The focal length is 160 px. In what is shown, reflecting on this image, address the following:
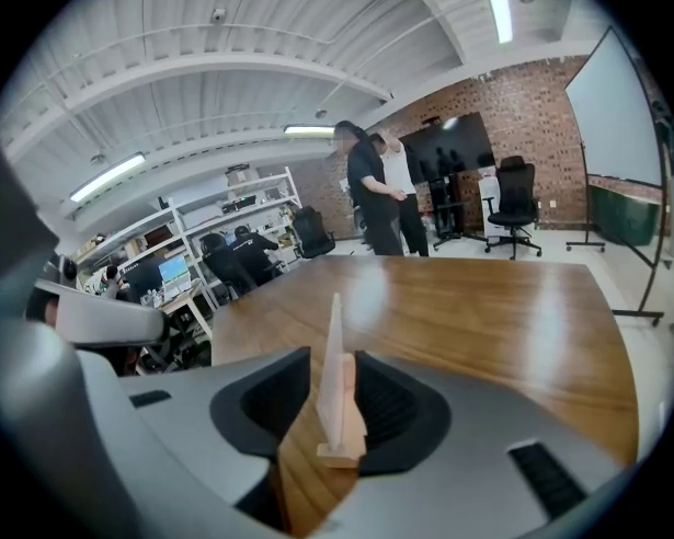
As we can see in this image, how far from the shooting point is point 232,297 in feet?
4.80

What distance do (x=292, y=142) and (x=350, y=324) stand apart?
13.881 feet

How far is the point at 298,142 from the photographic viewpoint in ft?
10.55

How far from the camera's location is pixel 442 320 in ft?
0.80

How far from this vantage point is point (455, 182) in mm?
1939

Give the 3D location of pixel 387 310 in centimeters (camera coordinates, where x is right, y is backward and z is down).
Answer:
(10.1, -32.0, 8.3)

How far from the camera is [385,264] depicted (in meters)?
0.53

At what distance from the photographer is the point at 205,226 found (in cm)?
199.4

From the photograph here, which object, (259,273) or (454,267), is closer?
(454,267)

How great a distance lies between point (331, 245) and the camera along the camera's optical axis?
2516 millimetres

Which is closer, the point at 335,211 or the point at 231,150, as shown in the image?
the point at 231,150

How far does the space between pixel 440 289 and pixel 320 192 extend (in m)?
5.18

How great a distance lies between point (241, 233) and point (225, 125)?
2.02 metres

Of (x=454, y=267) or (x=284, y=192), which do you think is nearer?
(x=454, y=267)

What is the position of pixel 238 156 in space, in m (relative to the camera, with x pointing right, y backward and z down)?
(-1.906, -2.517, -2.193)

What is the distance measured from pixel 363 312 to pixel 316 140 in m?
4.60

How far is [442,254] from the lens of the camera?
6.565 feet

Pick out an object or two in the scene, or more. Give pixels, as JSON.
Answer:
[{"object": "whiteboard", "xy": [625, 105]}, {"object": "card", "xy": [334, 347]}]
